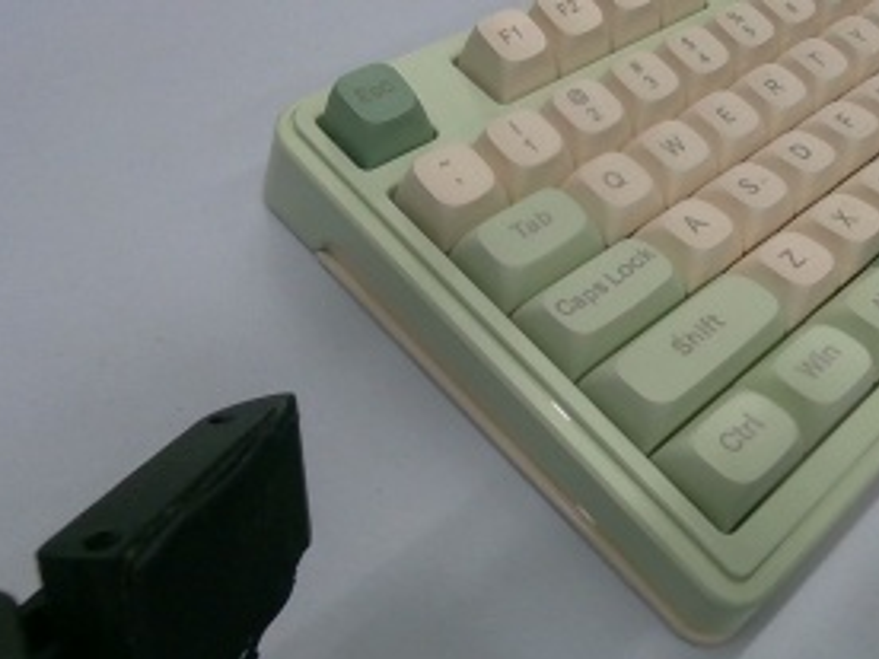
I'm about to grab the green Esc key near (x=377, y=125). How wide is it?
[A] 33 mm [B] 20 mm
B
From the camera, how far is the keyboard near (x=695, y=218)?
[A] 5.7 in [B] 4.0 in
A
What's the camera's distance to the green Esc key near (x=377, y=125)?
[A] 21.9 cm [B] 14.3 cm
B
